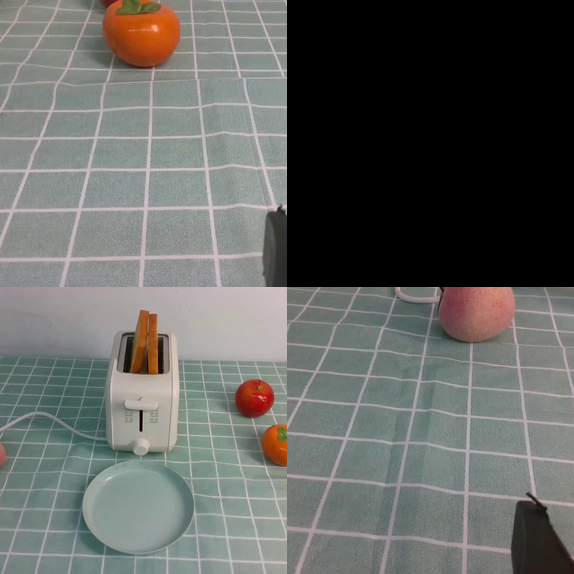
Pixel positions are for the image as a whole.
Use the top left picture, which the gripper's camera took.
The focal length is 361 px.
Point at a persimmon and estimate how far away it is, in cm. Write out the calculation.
Pixel: (141, 32)
Opposite edges: (103, 33), (180, 33)
Span in the image = 180 - 103 = 77 px
Physical span: about 8.3 cm
Distance = focal length * physical span / span in the image = 361 * 8.3 / 77 = 38.9 cm
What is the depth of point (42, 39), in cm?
46.0
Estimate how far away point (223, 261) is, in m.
0.237
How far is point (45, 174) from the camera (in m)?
0.292
